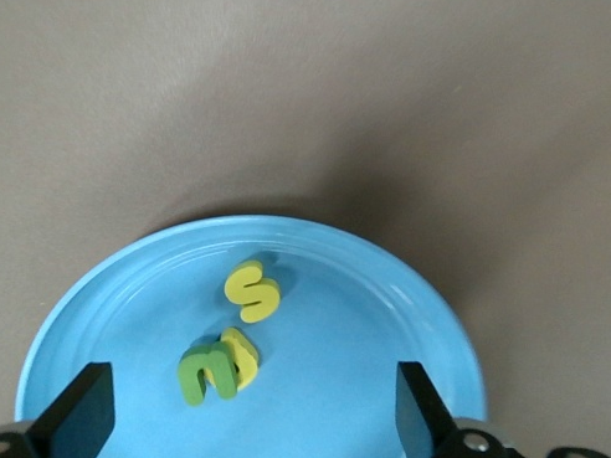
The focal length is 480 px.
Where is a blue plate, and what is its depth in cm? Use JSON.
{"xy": [312, 421], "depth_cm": 21.9}
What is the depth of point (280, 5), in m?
0.189
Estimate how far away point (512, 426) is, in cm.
23.2
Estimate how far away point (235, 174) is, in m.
0.202
